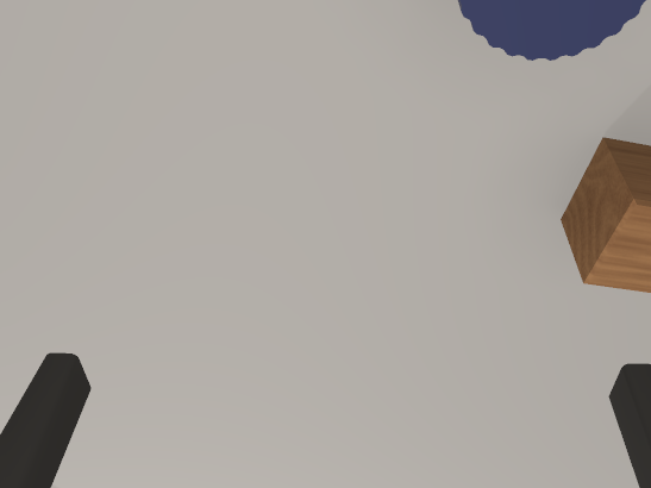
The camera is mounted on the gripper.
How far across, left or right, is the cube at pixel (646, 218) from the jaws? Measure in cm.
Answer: Right 8.7 cm
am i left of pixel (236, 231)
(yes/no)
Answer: No
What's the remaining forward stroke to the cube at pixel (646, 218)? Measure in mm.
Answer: 93 mm
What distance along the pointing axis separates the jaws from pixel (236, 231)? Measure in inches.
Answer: 5.0 in
